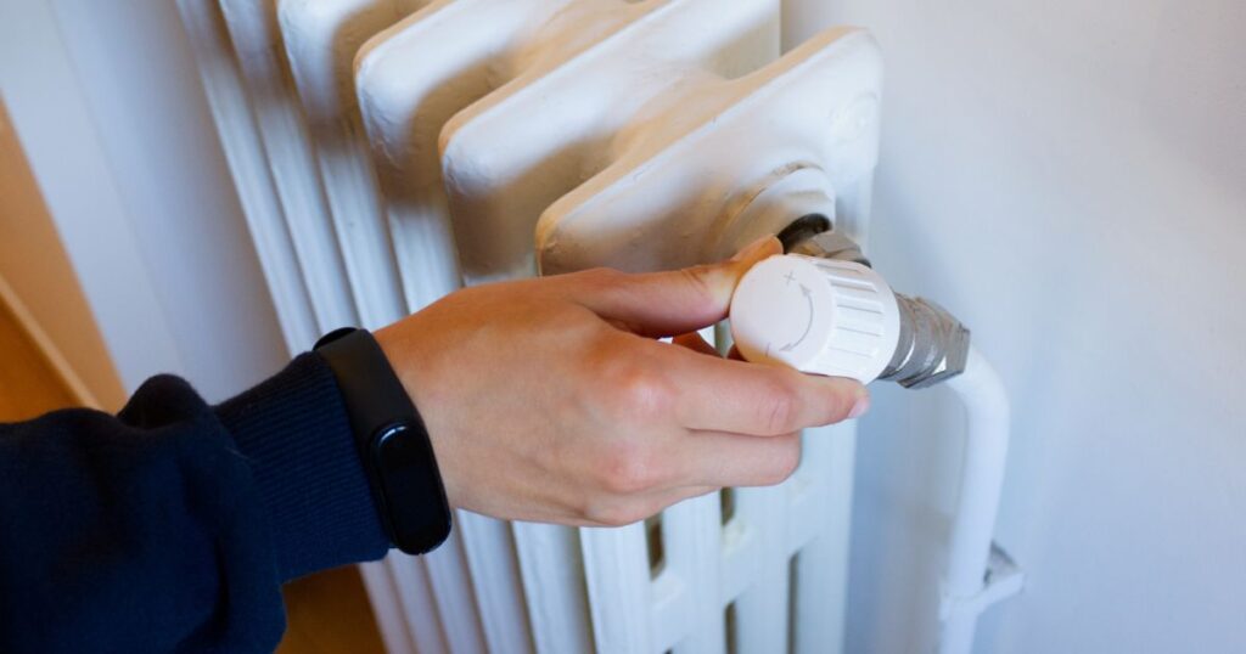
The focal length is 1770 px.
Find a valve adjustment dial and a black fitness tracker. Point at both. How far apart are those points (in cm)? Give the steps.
Valve adjustment dial: at (817, 316), depth ~ 54.1 cm
Black fitness tracker: at (391, 440), depth ~ 58.9 cm
Gap across the image ~ 14.3 cm
Depth gap = 58.9 - 54.1 = 4.8 cm
Total distance = sqrt(gap across the image**2 + depth gap**2) = sqrt(14.3**2 + 4.8**2) = 15.1 cm
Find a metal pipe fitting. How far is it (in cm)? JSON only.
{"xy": [919, 316], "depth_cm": 58.8}
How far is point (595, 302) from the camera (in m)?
0.58
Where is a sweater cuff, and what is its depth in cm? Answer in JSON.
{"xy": [306, 469], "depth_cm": 59.3}
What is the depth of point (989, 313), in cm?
71.3
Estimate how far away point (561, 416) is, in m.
0.57
